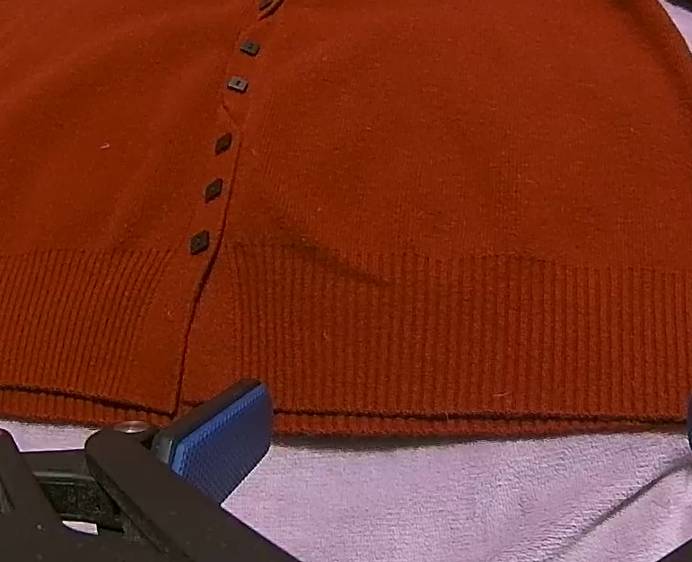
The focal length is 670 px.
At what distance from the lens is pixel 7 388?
26.6 cm

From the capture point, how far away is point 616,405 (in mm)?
226

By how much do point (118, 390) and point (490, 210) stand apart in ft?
0.569

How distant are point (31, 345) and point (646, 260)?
0.874 feet

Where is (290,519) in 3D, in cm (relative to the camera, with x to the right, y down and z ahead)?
(-2.3, 8.6, 23.3)

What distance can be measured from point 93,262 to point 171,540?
0.806ft

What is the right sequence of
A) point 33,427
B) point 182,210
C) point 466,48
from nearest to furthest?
point 33,427, point 182,210, point 466,48

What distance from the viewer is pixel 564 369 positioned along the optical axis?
0.238 metres

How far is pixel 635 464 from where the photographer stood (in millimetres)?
219

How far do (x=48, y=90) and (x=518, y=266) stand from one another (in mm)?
283

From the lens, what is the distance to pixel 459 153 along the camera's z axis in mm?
298

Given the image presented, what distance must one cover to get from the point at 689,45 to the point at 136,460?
36.3 centimetres

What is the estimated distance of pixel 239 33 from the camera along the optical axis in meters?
0.365

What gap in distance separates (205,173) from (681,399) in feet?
0.747

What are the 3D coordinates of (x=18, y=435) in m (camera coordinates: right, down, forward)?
(-0.144, 0.068, 0.261)

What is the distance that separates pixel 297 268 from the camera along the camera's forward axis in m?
0.276

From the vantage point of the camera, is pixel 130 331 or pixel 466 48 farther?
pixel 466 48

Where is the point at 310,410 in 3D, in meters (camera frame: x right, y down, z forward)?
(-0.014, 0.048, 0.248)

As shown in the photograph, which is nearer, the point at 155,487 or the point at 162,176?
the point at 155,487

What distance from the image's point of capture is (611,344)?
23.9 cm

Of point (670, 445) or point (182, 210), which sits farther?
point (182, 210)

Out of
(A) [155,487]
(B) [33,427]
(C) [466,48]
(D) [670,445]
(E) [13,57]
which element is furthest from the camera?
(E) [13,57]

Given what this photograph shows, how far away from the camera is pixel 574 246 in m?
0.264
